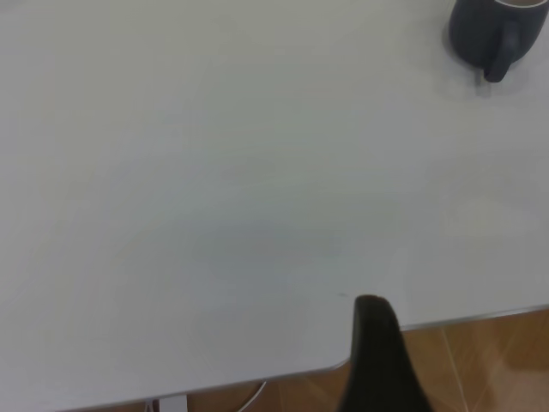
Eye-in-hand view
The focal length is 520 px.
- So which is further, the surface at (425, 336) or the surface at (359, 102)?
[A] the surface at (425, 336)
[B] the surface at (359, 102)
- [A]
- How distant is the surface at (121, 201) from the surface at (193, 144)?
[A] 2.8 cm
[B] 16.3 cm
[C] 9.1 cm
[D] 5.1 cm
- [C]
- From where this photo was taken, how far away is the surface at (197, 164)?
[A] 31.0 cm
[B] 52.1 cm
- [B]
